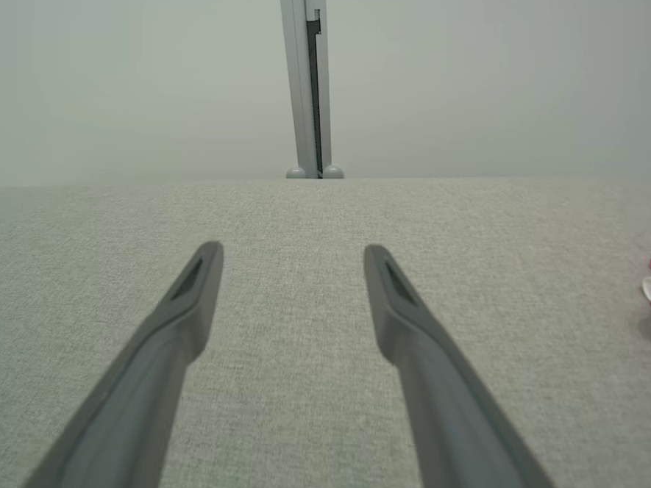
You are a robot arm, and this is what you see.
Which of pixel column 443, row 175 or pixel column 157, row 344 is the shorter distance from the camera? Answer in a sentence. Answer: Looking at pixel column 443, row 175 and pixel column 157, row 344, the camera sits closer to pixel column 157, row 344.
farther from camera: pixel column 402, row 28 than pixel column 272, row 148? Answer: No.
Pixel column 626, row 67 vs pixel column 73, row 317: how much deeper into the scene is the first? Report lengths in metres. Answer in a sentence. Answer: Taking pixel column 73, row 317 as the reference, pixel column 626, row 67 is farther away by 0.306 m.
what is distance between pixel column 157, row 344 and pixel column 402, row 28
Report lengths in metres. Answer in a sentence. Answer: A straight line from pixel column 157, row 344 to pixel column 402, row 28 would be 0.594 m long.
How much is the distance from pixel column 443, row 175 to pixel column 626, row 67? Report lengths in metres. Answer in a sentence. Answer: distance from pixel column 443, row 175 to pixel column 626, row 67 is roughly 0.294 m
Estimate the true distance between pixel column 602, row 131 and pixel column 73, row 317. Report lengths in metres. Answer in a sentence. Answer: The direct distance between pixel column 602, row 131 and pixel column 73, row 317 works out to 0.744 m.
Depth of pixel column 602, row 131 from the viewer? Report lengths in metres. Tell me briefly. Answer: The scene depth at pixel column 602, row 131 is 0.588 m.
